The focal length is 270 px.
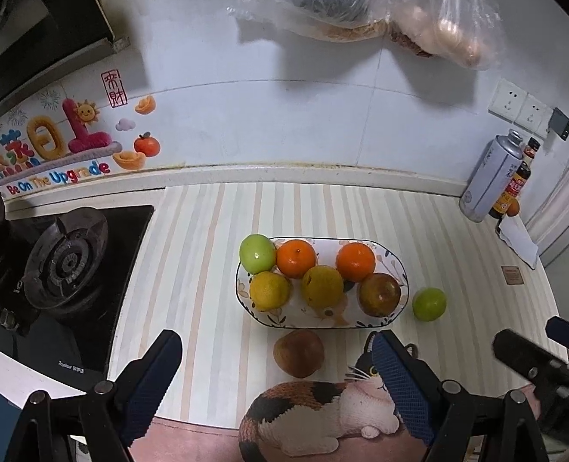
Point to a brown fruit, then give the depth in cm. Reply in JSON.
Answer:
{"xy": [299, 353], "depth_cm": 30.1}

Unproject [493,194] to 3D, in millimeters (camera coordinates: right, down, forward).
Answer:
(476, -98, 462)

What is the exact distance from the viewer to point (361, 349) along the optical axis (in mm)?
360

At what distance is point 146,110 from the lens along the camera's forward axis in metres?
0.426

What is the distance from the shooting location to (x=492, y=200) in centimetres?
47.3

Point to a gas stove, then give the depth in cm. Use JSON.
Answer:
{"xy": [62, 262], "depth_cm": 41.5}

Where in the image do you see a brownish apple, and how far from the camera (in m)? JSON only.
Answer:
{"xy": [379, 295], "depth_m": 0.347}

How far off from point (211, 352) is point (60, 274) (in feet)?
1.227

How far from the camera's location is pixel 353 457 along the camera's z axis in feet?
0.836

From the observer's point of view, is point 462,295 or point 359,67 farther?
point 462,295

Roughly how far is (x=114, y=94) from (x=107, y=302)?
0.397 m

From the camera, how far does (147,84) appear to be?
38.1cm

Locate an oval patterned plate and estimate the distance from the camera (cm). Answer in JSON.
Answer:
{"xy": [401, 270], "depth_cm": 41.4}

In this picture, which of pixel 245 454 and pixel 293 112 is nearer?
pixel 245 454

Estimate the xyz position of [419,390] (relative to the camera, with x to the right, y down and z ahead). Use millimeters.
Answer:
(45, 50, 65)

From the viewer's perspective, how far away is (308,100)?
0.434 m

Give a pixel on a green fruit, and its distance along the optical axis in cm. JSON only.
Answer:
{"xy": [257, 253], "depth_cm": 38.6}

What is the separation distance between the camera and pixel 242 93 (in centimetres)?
42.0

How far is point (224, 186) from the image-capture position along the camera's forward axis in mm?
571

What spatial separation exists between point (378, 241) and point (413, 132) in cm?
24.1

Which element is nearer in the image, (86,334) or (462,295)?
(86,334)

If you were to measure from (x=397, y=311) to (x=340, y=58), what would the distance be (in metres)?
0.419
